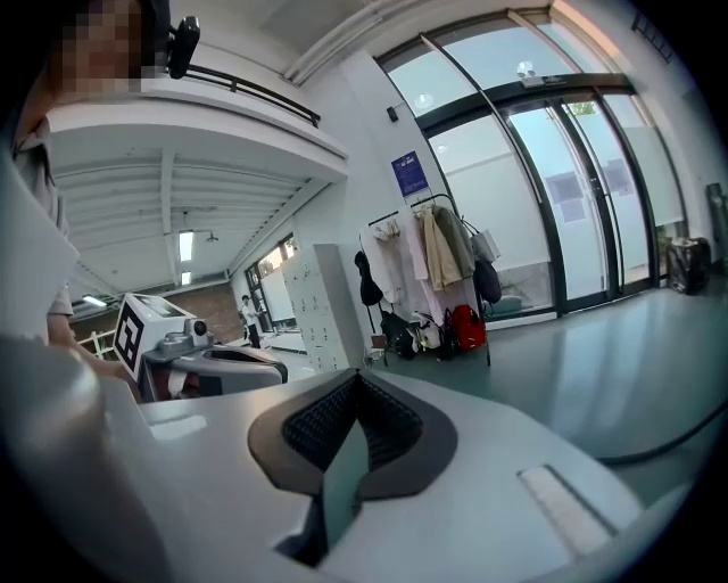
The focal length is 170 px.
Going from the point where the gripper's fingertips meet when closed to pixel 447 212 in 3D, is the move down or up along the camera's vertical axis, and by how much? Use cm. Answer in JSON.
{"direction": "up", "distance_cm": 63.0}

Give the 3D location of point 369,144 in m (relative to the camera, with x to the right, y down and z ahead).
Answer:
(0.128, -1.761, 1.808)

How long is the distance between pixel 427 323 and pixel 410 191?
53.87 inches

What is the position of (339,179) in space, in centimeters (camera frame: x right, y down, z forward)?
(-25.9, -142.8, 211.5)

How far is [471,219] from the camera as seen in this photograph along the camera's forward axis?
1.657 meters

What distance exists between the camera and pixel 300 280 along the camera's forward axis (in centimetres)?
234.9

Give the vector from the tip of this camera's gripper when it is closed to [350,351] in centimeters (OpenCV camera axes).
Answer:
(-10.1, 82.9, 214.1)

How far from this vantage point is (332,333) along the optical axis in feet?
7.289

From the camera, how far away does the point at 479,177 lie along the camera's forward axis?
150.1 centimetres

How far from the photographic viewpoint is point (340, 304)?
89.98 inches

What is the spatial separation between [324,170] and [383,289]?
1561mm

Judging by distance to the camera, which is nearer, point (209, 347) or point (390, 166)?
point (209, 347)

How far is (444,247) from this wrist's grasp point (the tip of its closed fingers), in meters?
1.339

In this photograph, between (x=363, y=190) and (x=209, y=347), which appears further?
(x=363, y=190)

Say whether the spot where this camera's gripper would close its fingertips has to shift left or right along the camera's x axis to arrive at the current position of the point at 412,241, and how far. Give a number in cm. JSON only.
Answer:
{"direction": "right", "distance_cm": 44.9}

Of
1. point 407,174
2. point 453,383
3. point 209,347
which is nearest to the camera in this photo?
point 209,347

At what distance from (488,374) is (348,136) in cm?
306.9

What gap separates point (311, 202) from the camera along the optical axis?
8.275 ft

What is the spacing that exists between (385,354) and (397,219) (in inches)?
56.62

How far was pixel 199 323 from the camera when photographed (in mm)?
163

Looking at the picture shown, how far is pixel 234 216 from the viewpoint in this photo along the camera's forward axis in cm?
251.6

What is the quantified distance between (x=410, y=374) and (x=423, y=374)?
0.428 feet

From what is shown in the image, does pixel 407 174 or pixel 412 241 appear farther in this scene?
pixel 407 174

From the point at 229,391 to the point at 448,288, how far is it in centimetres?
179.7

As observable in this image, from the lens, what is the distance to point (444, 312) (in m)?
1.595

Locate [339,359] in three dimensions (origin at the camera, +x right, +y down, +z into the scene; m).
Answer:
(-0.264, 1.003, 2.252)

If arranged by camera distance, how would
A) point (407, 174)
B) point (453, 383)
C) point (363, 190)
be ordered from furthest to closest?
point (363, 190) → point (407, 174) → point (453, 383)
